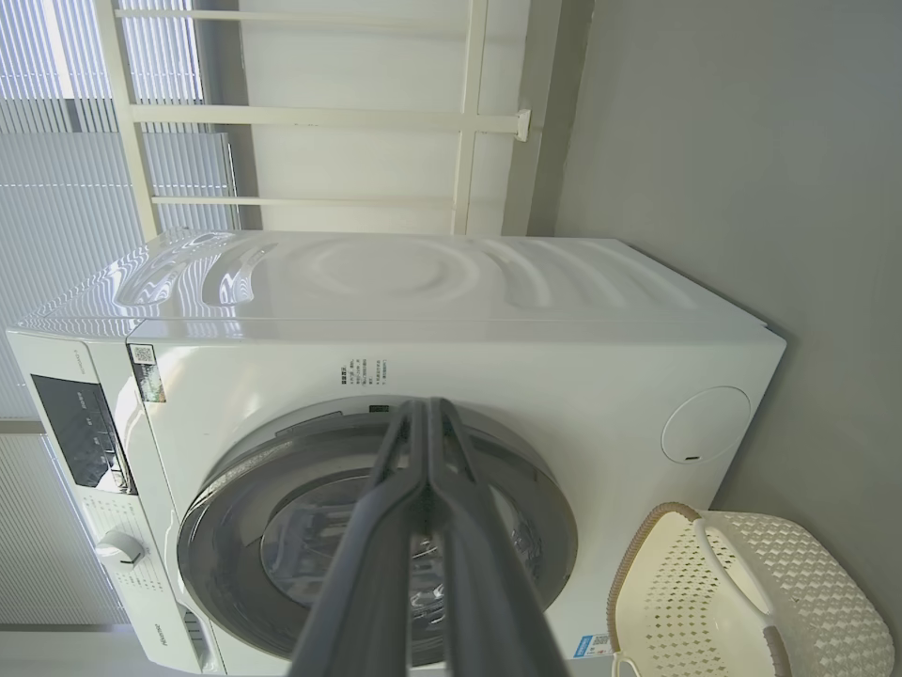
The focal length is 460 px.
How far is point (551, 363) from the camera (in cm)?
43.1
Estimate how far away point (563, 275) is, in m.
0.555
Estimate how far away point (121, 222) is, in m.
1.033
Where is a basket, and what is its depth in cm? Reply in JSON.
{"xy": [748, 560], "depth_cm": 39.2}
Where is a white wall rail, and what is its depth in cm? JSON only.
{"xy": [469, 123], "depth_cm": 88.7}
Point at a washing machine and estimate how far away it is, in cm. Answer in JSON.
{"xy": [226, 363], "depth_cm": 41.5}
